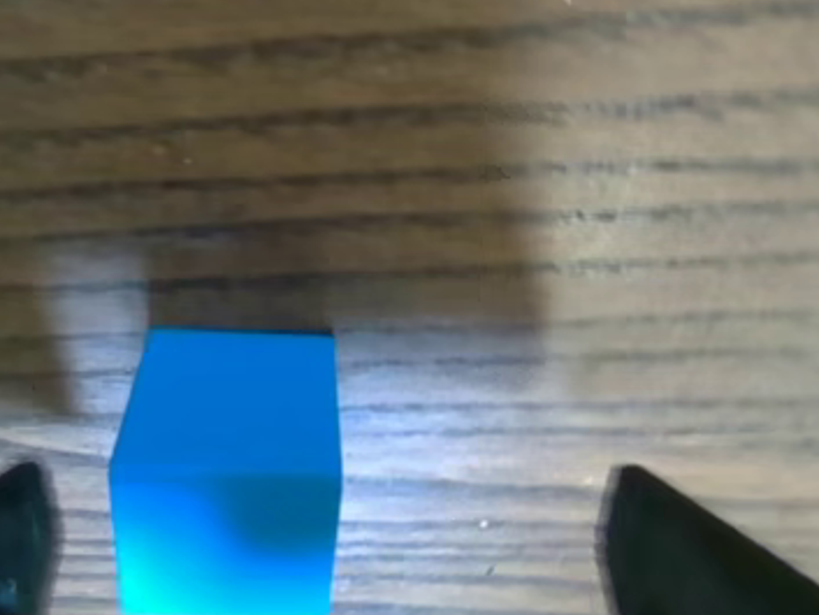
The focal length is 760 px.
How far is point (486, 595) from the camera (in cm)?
13.8
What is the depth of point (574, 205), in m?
0.102
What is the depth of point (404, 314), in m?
0.109
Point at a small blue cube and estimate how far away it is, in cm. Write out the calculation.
Location: (223, 469)
Edge pixels: (110, 474), (342, 474)
Size in the image = 342 - 110 = 232 px
Real size ≈ 2.6 cm
Depth = focal length · real size / size in the image = 760 · 2.6 / 232 = 8.5 cm
